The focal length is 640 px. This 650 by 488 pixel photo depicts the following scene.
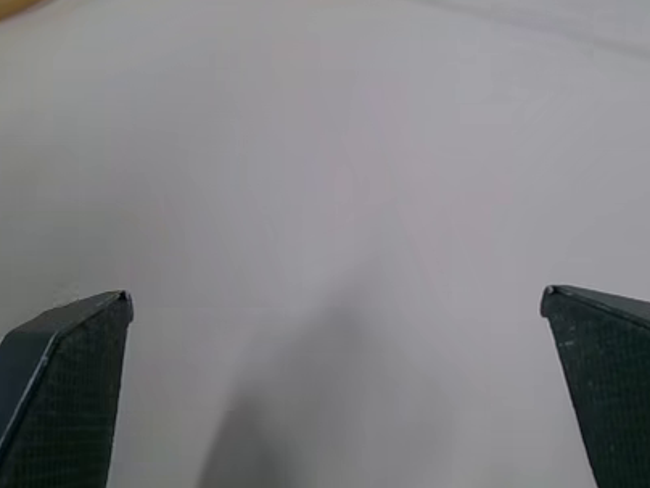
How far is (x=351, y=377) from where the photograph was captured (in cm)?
14.7

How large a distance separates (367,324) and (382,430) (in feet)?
0.098

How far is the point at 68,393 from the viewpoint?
7.0 centimetres

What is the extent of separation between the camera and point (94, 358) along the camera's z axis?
80 millimetres

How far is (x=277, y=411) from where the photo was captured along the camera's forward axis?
138 millimetres

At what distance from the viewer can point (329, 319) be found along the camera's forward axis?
0.158 m

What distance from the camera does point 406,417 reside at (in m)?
0.140

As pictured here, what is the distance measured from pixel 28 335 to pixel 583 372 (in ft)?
0.246

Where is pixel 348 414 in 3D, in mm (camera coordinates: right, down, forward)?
(5, 38, 139)

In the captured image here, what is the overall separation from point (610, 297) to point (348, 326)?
74 millimetres

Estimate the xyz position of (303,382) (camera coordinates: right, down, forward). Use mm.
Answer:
(-5, 32, 144)

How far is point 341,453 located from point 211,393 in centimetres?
3.1

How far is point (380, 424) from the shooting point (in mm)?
138

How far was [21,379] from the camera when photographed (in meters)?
0.064

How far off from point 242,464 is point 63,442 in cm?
6.5

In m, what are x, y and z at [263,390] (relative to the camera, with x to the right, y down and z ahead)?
(-0.014, 0.033, 0.141)

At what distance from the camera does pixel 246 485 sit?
124 mm
